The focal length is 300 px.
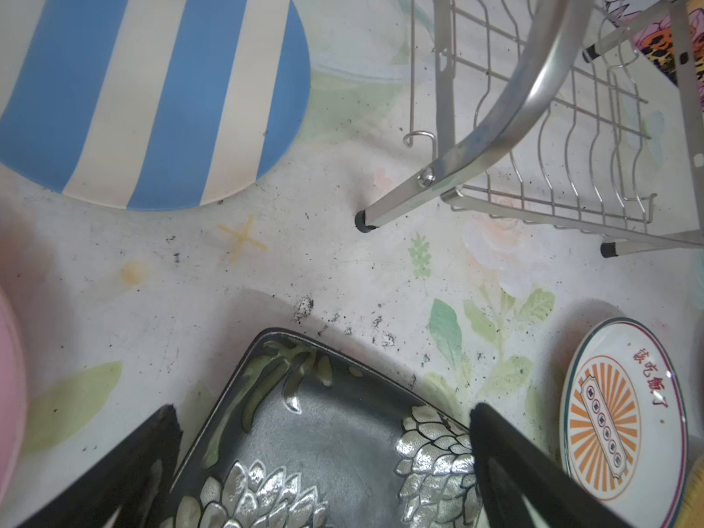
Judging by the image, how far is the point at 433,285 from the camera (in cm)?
25.0

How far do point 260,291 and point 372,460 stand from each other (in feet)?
0.43

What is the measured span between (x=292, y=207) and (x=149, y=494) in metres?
0.16

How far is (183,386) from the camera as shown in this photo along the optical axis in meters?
0.16

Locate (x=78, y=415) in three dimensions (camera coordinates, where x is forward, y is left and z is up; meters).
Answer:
(0.141, 0.139, -0.072)

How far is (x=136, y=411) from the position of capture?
6.01 inches

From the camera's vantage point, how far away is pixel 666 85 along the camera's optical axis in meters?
0.47

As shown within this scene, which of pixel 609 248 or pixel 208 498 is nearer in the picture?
pixel 208 498

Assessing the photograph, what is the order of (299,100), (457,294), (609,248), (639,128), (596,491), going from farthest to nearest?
(639,128) > (609,248) > (596,491) > (457,294) > (299,100)

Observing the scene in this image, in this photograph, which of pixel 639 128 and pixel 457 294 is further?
pixel 639 128

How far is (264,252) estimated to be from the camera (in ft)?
0.63

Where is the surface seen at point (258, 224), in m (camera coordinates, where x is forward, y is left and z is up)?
(0.191, 0.062, 0.025)

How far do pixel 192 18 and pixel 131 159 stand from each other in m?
0.10

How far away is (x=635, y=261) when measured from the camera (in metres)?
0.39

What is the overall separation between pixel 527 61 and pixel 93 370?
23.1 cm

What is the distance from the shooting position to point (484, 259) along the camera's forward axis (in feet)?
0.91

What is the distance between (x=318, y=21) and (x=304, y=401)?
0.26 m

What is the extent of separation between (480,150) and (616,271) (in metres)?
0.36

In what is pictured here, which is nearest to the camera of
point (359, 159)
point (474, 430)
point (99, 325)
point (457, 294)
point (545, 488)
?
point (545, 488)

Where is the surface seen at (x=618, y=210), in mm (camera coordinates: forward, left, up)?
(382, -318, 61)

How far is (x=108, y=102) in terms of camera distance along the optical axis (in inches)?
6.09

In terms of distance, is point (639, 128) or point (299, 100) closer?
point (299, 100)

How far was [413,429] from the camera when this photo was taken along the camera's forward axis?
215 millimetres
